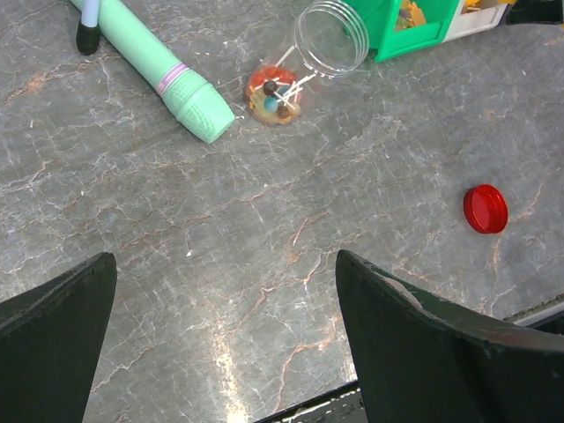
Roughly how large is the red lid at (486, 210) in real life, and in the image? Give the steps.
True size ≈ 6.2 cm
Edge pixels: (486, 184), (486, 233)
Apparent size = 233 - 184 = 49 px
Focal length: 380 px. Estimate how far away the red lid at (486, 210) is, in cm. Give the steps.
Distance = focal length × true size / apparent size = 380 × 6.2 / 49 = 48.1 cm
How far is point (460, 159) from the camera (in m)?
0.50
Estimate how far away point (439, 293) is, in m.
0.44
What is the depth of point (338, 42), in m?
0.31
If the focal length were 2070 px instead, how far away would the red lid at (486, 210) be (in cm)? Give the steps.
Distance = focal length × true size / apparent size = 2070 × 6.2 / 49 = 261.9 cm
